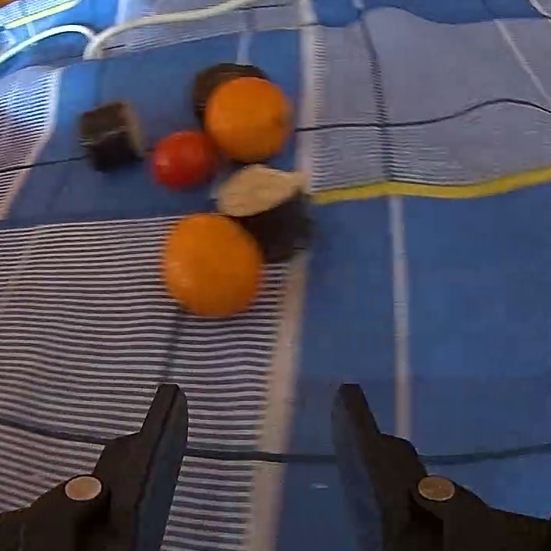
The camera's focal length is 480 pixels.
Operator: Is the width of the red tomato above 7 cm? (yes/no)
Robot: No.
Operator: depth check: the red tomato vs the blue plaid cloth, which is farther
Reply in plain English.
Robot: Looking at the red tomato and the blue plaid cloth, the one further back is the red tomato.
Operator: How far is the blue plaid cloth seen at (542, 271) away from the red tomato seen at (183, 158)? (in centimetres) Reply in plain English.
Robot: Straight-line distance, the blue plaid cloth to the red tomato: 15.0 cm.
